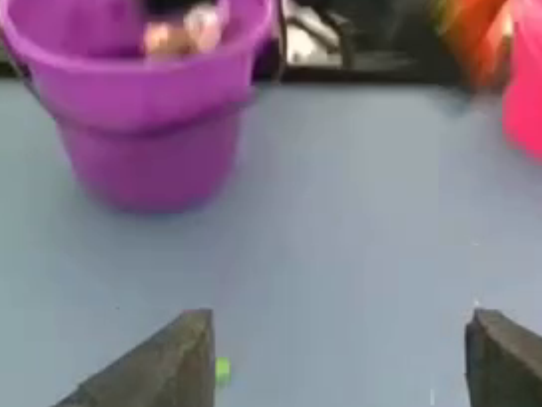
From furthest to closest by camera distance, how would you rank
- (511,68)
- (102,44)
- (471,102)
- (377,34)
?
(471,102) → (511,68) → (102,44) → (377,34)

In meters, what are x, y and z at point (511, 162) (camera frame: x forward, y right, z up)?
(0.505, 0.189, 0.032)

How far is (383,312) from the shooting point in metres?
0.39

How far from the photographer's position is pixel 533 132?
49.9 cm

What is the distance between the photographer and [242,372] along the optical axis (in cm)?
35.7

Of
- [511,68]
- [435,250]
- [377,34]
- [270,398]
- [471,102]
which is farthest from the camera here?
[471,102]

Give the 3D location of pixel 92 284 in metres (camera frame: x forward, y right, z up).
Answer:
(0.401, -0.110, -0.050)

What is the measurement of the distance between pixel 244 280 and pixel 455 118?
0.831 ft

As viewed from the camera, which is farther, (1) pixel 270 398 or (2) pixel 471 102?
(2) pixel 471 102

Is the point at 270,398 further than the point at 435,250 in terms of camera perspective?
No

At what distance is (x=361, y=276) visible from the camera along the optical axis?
0.41 metres

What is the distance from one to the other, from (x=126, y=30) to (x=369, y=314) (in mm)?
264

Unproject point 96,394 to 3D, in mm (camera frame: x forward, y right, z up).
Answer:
(73, -20, -22)

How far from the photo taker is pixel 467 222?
0.45 m

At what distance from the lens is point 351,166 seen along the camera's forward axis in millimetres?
494

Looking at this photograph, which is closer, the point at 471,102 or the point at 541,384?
the point at 541,384

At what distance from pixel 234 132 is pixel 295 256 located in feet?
0.30

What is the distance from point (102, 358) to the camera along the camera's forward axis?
360 mm

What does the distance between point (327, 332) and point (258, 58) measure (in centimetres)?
28.2

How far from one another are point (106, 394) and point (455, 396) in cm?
31.4

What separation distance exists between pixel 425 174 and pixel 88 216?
248 mm

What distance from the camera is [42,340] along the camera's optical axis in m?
0.37

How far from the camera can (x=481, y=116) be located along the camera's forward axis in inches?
21.57
